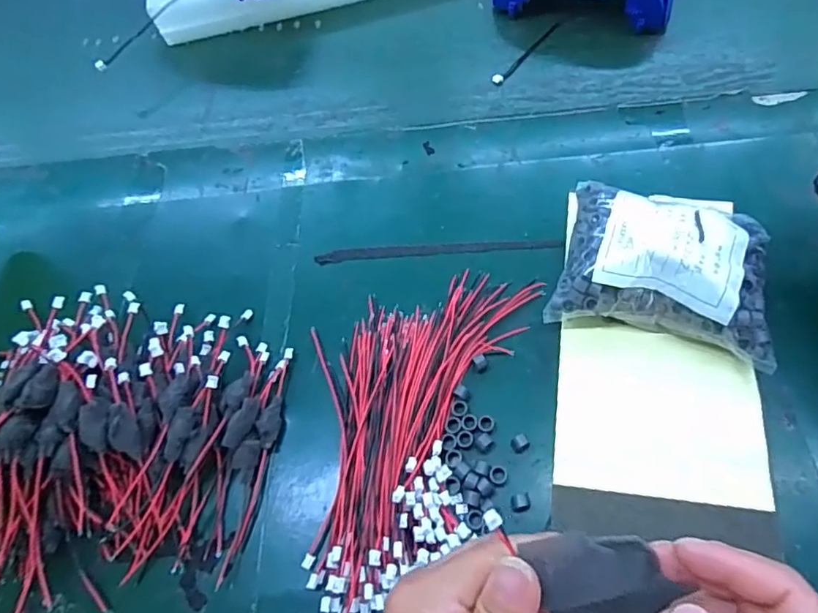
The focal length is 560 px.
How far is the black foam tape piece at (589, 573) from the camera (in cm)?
23.4
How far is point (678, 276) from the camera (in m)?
0.336
